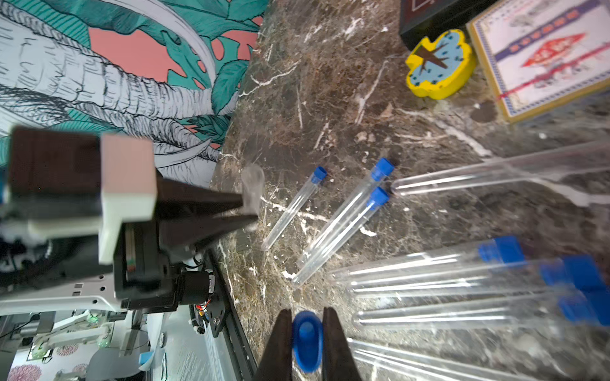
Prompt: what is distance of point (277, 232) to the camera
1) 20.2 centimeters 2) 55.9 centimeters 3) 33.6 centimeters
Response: 3

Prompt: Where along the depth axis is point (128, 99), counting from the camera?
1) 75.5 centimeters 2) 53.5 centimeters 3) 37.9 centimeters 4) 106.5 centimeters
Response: 2

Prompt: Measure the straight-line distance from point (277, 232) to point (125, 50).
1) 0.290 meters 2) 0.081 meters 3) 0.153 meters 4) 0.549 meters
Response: 4

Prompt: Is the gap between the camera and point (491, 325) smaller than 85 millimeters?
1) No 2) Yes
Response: 1

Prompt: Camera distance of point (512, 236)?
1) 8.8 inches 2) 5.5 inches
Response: 2

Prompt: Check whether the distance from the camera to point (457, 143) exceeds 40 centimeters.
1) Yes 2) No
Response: 2

